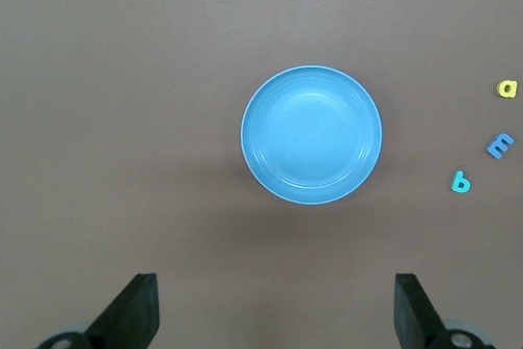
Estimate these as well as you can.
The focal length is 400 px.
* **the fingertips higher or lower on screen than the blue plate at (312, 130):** lower
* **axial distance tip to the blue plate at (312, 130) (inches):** 16.6
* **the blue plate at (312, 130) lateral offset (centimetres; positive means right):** 2.4
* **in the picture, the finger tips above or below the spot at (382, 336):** above
